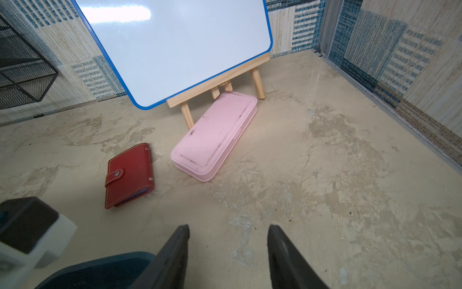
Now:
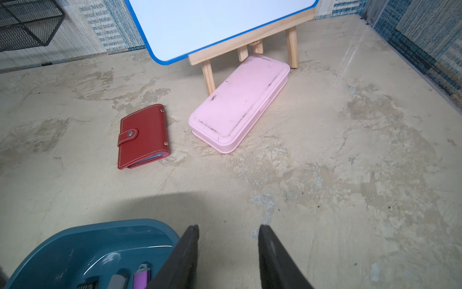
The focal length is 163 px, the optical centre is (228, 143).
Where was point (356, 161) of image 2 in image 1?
[319, 174]
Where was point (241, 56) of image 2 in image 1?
[214, 95]
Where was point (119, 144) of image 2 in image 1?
[106, 185]
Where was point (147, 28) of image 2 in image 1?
[129, 82]
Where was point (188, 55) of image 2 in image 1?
[166, 100]
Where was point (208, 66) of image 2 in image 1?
[185, 105]
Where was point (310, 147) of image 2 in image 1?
[279, 167]
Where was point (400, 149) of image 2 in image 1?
[355, 160]
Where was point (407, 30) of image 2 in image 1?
[352, 59]
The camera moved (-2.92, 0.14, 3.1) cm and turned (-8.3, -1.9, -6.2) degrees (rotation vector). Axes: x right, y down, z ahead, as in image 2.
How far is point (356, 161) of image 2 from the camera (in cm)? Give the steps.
In image 1: (319, 174)
Lens distortion: small
Without the rotation = (319, 174) rotated by (8.3, 1.9, 6.2) degrees = (322, 160)
Shift in x = 322 - 356 = -34 px
Pixels from centre = 322 - 228 = 94 px
Depth = (focal length * move right - pixels from centre * move ahead) / shift = (163 * (-2.92) - 94 * 3.1) / (-34) = (-475.96 - 291.4) / (-34) = -767.36 / (-34) = 22.6 cm
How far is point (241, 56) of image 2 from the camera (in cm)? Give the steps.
In image 1: (214, 95)
Lens distortion: small, but non-square pixels can throw off triangulation
Depth by eye ~ 29.1 cm
